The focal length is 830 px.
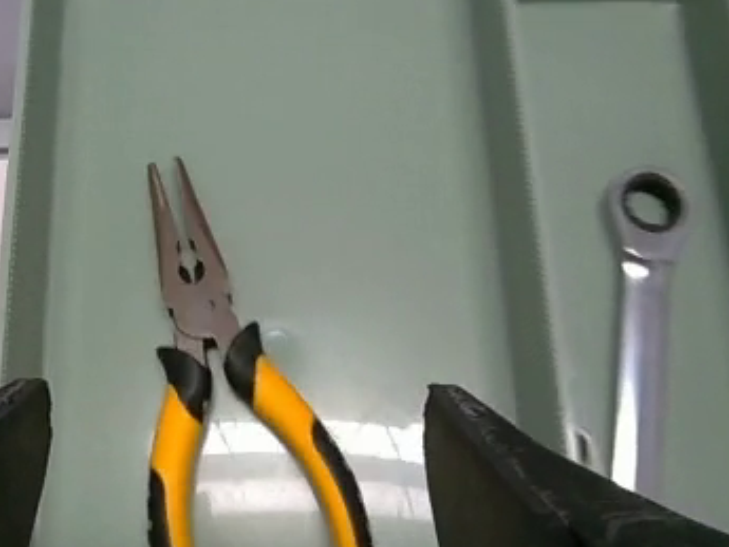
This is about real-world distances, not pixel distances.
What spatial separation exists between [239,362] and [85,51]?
0.446ft

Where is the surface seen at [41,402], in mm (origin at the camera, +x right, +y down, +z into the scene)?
(-59, 23, 144)

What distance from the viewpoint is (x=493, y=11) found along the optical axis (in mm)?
299

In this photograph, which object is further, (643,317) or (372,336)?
(643,317)

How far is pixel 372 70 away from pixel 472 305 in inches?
3.79

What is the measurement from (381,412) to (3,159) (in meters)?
0.35

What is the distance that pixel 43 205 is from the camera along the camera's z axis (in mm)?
275

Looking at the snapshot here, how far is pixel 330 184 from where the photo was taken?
0.30 metres

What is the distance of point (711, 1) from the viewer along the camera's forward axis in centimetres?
39.0

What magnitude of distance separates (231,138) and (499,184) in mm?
96

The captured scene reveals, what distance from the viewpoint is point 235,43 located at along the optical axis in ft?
1.03

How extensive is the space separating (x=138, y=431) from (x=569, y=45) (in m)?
0.27

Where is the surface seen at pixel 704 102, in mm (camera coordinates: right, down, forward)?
(150, -76, 391)

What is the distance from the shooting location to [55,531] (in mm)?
248

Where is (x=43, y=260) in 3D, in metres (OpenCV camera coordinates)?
(-0.109, -0.004, 0.271)

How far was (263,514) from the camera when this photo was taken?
258mm

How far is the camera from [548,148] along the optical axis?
382mm

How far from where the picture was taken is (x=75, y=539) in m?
0.25

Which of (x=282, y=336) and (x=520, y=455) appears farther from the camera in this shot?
(x=282, y=336)

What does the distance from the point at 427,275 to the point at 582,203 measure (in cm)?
11.5

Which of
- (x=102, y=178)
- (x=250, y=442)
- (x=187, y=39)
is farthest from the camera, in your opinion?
(x=187, y=39)

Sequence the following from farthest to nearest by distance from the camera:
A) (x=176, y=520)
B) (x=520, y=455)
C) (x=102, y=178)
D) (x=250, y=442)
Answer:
(x=102, y=178) > (x=250, y=442) > (x=176, y=520) > (x=520, y=455)

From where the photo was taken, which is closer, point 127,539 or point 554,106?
point 127,539
